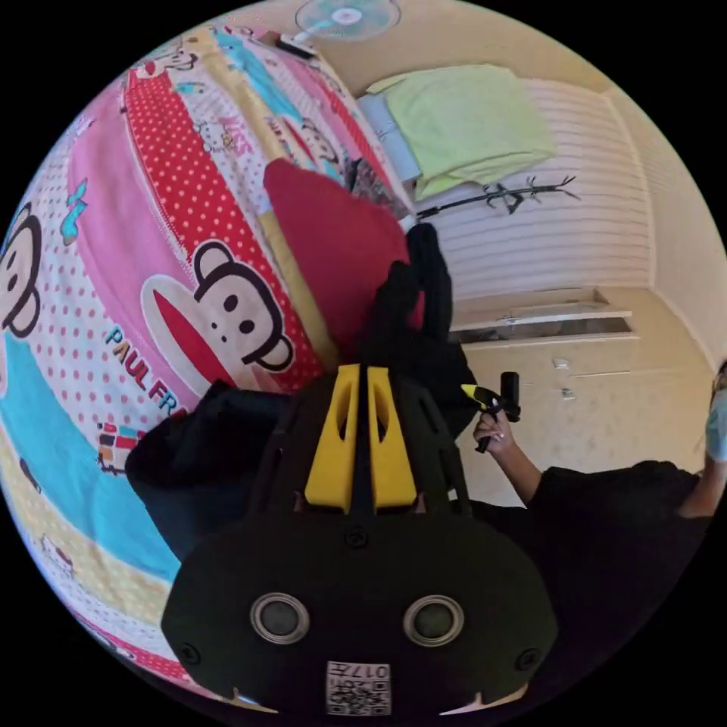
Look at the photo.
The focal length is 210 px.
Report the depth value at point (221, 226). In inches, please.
7.5
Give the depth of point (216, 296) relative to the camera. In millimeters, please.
199
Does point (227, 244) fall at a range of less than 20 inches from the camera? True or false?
true
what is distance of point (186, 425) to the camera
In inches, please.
6.7
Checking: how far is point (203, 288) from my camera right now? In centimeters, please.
18.5
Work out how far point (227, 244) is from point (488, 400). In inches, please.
19.2
